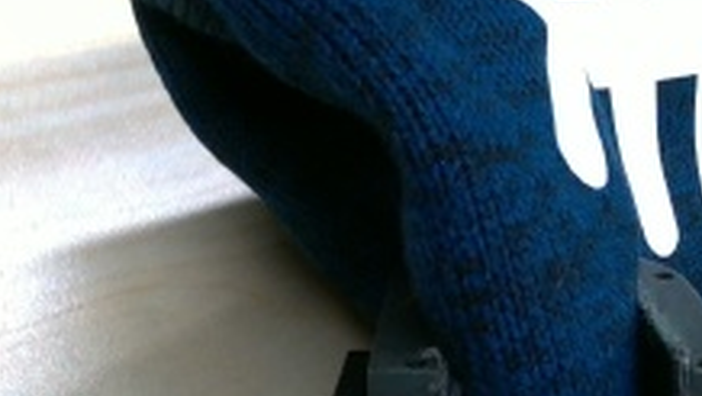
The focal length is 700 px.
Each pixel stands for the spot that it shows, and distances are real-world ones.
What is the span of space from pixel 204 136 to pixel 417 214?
38mm

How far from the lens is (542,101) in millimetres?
83

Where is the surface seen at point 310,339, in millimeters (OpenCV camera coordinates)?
(-7, 26, 129)

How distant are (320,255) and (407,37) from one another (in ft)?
0.138

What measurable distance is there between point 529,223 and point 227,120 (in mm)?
44

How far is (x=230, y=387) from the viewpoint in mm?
119

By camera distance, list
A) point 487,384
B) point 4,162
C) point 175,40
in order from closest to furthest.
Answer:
point 487,384, point 175,40, point 4,162

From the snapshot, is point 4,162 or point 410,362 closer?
point 410,362

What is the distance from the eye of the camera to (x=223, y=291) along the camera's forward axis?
0.128 metres

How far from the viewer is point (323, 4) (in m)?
0.075

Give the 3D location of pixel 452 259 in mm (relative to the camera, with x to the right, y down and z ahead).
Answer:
(11, 6, 72)

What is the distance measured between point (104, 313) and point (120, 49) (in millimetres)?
55

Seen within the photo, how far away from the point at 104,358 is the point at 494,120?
74 millimetres

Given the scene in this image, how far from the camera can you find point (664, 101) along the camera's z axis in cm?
11.0

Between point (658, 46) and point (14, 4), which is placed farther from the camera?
point (14, 4)

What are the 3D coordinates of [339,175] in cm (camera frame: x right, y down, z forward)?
(-0.1, -0.3, 10.0)

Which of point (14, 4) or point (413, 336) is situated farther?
point (14, 4)

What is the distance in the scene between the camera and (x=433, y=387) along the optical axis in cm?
7.2

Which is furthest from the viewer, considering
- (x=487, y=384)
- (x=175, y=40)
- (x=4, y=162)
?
(x=4, y=162)

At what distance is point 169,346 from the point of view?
118 millimetres

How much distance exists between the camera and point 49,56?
138 millimetres

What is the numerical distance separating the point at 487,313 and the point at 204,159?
0.083 meters

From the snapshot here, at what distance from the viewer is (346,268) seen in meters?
0.105
